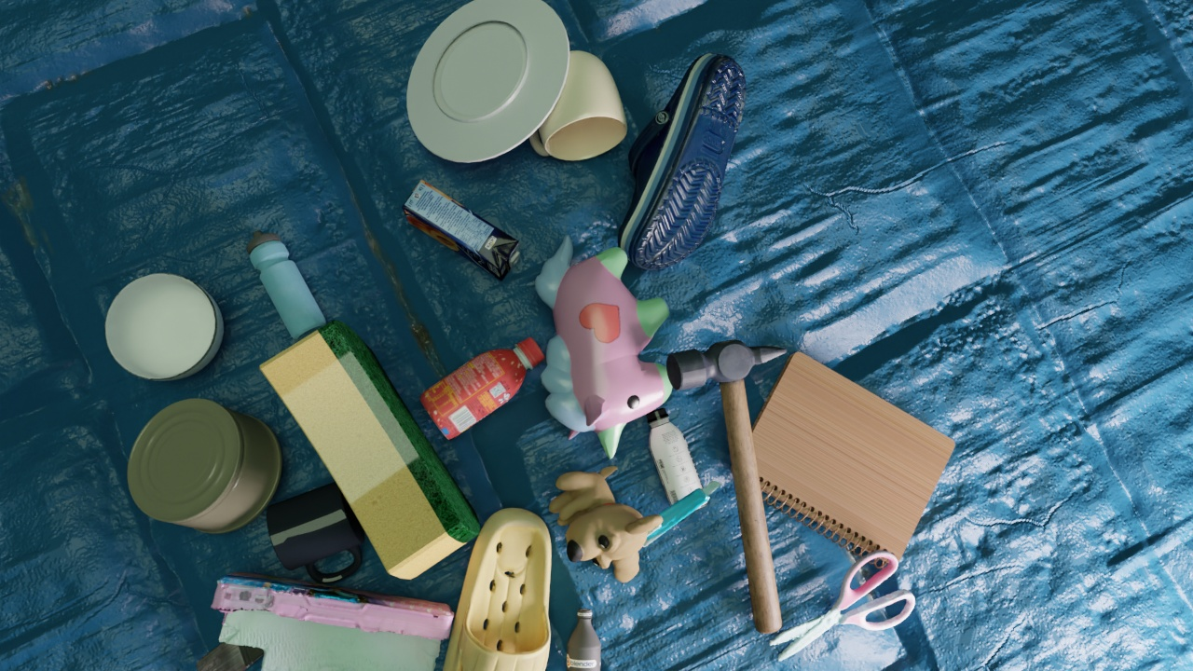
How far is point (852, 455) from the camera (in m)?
0.955
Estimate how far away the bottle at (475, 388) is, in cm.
93.1
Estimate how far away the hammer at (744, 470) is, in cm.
91.9
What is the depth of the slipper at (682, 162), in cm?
97.1
